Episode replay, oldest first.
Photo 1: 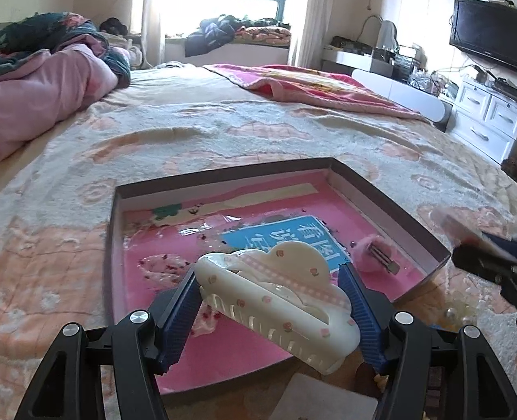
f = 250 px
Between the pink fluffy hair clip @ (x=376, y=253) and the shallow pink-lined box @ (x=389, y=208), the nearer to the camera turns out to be the pink fluffy hair clip.
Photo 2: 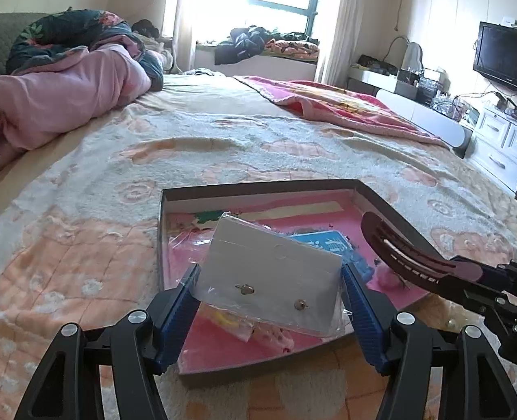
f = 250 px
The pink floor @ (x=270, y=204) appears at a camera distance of thirty-five centimetres.
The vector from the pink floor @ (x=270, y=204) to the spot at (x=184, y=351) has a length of twenty-three centimetres.
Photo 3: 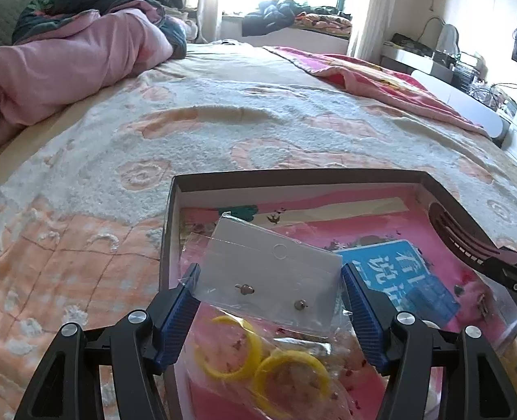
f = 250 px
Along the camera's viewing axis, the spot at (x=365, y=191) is twenty-six centimetres out.
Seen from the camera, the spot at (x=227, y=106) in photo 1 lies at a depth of sixty-three centimetres.
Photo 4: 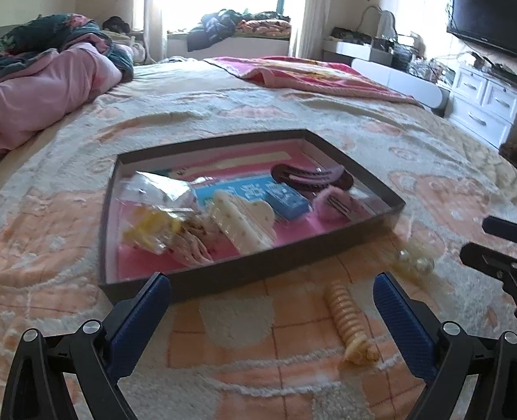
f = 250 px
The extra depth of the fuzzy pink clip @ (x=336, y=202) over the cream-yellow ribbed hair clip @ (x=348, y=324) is ten centimetres.
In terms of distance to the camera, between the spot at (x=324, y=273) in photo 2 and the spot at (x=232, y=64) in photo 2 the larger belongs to the spot at (x=232, y=64) in photo 2.
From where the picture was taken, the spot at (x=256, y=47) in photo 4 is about two hundred forty centimetres away.
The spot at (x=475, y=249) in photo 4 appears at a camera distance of thirteen centimetres.
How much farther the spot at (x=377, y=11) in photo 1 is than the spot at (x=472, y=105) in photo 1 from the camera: eighty-seven centimetres.
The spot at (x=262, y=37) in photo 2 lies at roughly two hundred thirty-three centimetres from the camera.
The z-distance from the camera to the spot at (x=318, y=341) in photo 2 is nineteen centimetres.
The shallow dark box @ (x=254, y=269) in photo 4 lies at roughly nineteen centimetres from the camera.
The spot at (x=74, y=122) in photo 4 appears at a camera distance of fifty-one centimetres.
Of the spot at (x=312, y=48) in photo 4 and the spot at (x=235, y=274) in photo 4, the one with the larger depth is the spot at (x=312, y=48) in photo 4.
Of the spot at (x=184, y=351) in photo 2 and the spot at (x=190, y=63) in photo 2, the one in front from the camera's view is the spot at (x=184, y=351) in photo 2.
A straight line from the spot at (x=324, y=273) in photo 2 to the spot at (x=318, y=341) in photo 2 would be twelve centimetres long.
